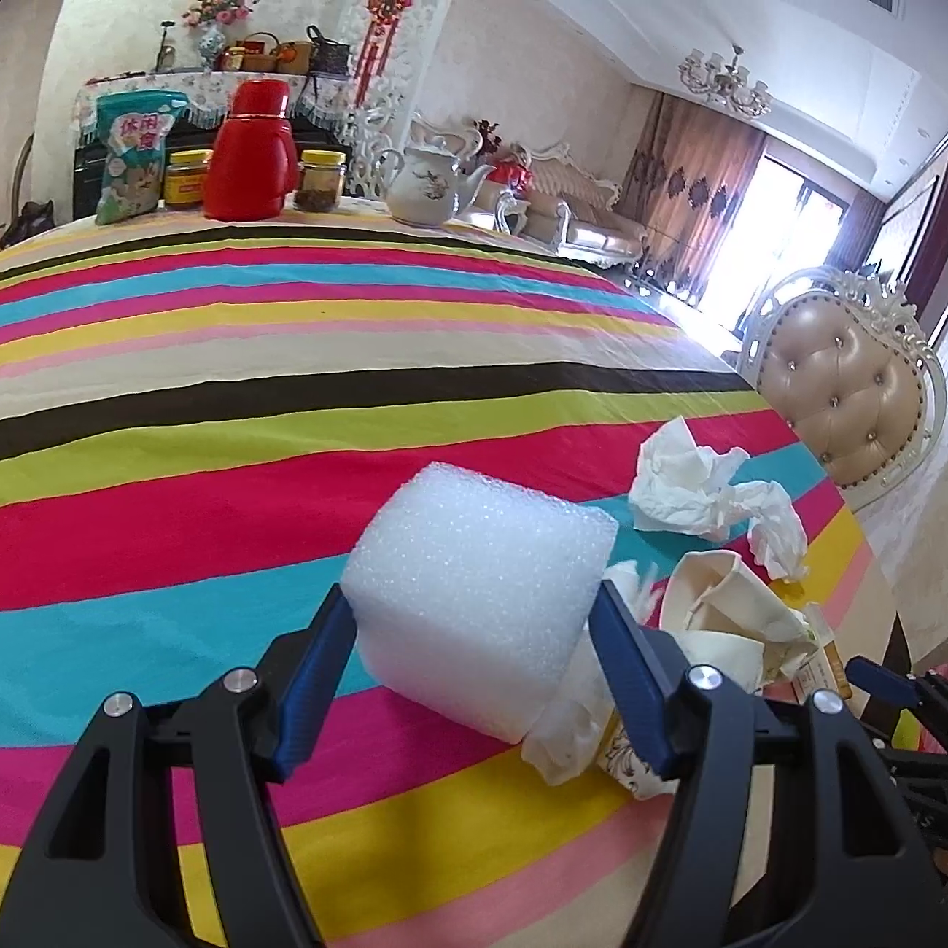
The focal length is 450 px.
The distance from the camera to the white teapot is 63.3 cm.
The physical width of the foam block comes out to 6.1 cm.
The z-distance from the camera to the foam block is 10.9 cm.
